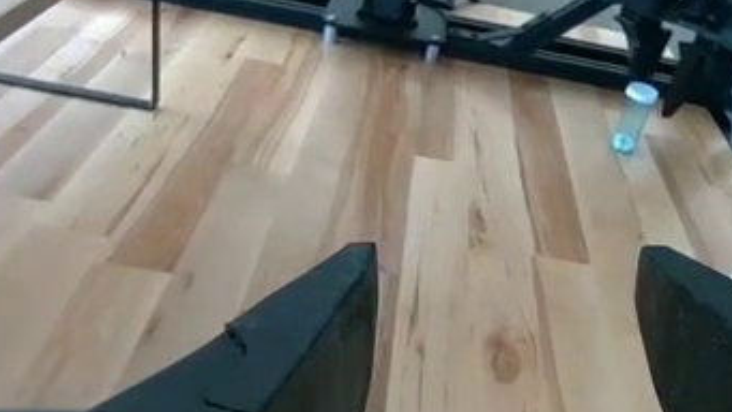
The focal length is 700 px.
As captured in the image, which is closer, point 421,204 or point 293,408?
point 293,408

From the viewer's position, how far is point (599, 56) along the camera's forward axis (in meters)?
0.752

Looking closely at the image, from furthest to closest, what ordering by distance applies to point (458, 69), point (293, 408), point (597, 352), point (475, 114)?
1. point (458, 69)
2. point (475, 114)
3. point (597, 352)
4. point (293, 408)

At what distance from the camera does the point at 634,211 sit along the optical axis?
54.1cm

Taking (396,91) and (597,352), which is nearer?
(597,352)

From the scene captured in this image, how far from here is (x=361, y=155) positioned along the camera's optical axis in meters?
0.556

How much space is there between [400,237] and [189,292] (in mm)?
142

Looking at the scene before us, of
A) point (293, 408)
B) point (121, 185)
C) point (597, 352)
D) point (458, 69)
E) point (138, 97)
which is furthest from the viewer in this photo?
point (458, 69)

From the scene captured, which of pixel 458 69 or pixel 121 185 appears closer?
pixel 121 185

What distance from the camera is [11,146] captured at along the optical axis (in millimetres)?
507

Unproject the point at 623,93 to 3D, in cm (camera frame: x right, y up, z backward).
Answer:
(28.1, 12.2, -72.3)

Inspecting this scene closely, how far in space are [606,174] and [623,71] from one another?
194 millimetres

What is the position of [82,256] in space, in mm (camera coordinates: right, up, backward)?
(-163, -29, -432)

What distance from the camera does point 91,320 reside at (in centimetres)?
39.6

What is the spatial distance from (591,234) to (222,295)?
0.881 ft

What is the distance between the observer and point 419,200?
0.519 metres

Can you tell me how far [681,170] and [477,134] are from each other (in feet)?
0.634

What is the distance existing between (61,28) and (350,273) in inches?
25.51

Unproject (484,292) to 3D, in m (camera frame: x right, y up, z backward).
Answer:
(0.077, -0.056, -0.448)

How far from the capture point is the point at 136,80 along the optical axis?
23.65 inches

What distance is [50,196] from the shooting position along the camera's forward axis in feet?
1.545

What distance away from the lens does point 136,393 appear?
6.6 cm

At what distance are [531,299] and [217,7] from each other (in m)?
0.470
